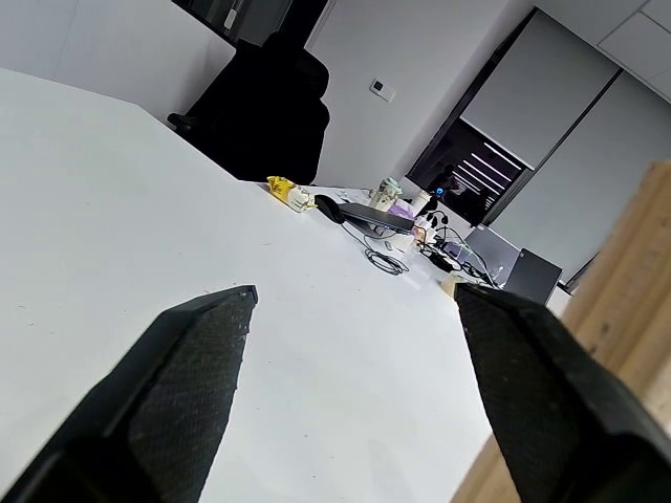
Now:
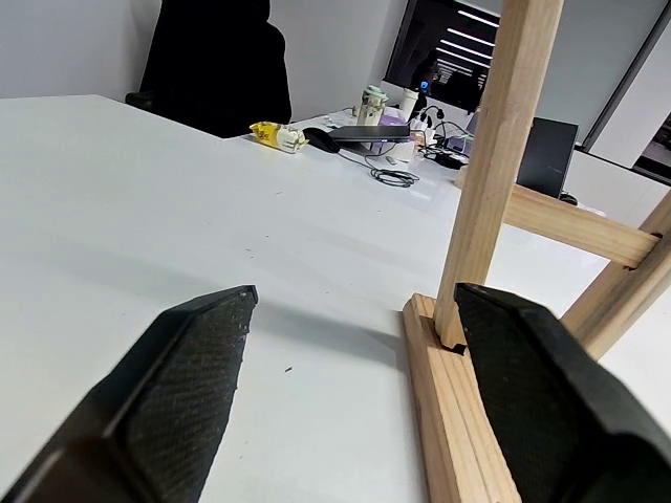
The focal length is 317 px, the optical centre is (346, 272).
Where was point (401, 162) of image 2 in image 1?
[397, 250]
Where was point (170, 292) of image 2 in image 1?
[105, 312]
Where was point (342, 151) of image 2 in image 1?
[346, 224]
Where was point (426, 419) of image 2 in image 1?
out of view
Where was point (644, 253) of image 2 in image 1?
hidden
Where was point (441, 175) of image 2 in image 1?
[431, 273]
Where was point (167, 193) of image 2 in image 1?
[158, 212]
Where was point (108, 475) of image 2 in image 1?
on the gripper
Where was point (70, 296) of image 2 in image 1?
out of view
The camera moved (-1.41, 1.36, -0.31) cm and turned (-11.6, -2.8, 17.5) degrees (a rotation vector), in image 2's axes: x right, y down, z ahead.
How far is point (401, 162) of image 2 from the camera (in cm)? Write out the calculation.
Match in image 1: (397, 250)
Lens distortion: small
Without the rotation = (397, 250) rotated by (11.6, 2.8, -17.5) degrees = (396, 166)
Parallax in x = 396 - 401 = -5 px, too small to triangulate
Estimated depth: about 89.4 cm
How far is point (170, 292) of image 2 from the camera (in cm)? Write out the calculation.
Match in image 1: (105, 312)
Lens distortion: small
Without the rotation = (105, 312) rotated by (11.6, 2.8, -17.5) degrees = (146, 313)
Parallax in x = 146 - 170 = -24 px
Pixels from centre = 146 - 346 = -200 px
Depth = (focal length * move right - pixels from centre * move ahead) / parallax = (317 * (-1.41) - (-200) * (-0.31)) / (-24) = (-446.97 - 62) / (-24) = -508.97 / (-24) = 21.2 cm
